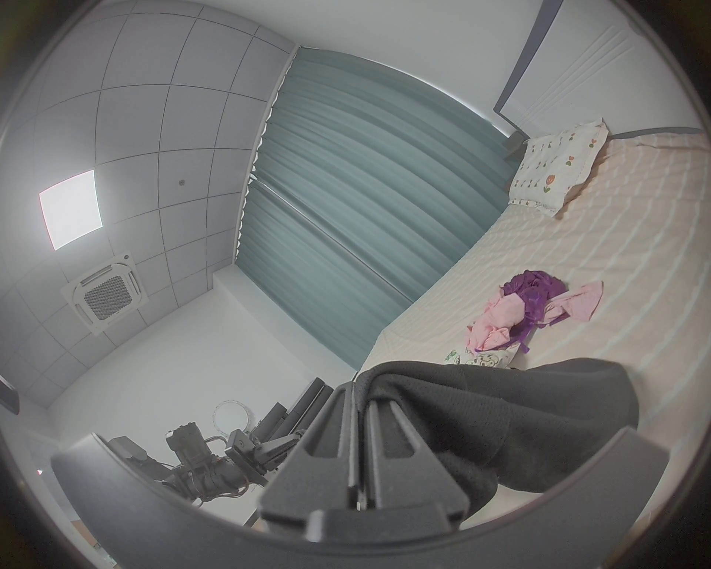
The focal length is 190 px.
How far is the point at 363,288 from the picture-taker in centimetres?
218.8

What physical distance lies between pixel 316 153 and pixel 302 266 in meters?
1.36

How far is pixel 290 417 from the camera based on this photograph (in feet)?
6.66

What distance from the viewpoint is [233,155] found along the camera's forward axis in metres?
1.73

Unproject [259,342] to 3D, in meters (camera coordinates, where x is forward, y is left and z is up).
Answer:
(2.829, 1.545, -0.929)

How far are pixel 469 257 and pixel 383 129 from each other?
50.63 inches

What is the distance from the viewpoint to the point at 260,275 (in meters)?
2.92

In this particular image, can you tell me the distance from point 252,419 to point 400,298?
251.7 centimetres

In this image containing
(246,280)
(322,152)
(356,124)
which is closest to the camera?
(356,124)

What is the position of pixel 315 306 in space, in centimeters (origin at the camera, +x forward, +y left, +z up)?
(268.4, 56.0, -31.3)

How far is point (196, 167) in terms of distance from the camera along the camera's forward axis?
143.6 centimetres

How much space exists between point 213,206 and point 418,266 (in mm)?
2559

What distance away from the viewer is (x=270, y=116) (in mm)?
1654

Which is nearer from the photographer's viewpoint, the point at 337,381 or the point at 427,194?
the point at 427,194

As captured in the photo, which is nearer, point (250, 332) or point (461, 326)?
point (461, 326)

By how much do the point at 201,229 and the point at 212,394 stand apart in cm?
221.8

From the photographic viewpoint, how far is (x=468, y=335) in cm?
53.7

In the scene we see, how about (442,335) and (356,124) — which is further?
(356,124)

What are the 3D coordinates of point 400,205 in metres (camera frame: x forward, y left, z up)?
(1.619, -0.404, 0.707)

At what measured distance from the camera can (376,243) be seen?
1.88m

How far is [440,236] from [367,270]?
83.9 centimetres

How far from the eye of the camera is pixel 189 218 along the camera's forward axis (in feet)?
5.81

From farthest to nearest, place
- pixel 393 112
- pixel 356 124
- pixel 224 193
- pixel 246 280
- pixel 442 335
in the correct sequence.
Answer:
1. pixel 246 280
2. pixel 224 193
3. pixel 356 124
4. pixel 393 112
5. pixel 442 335
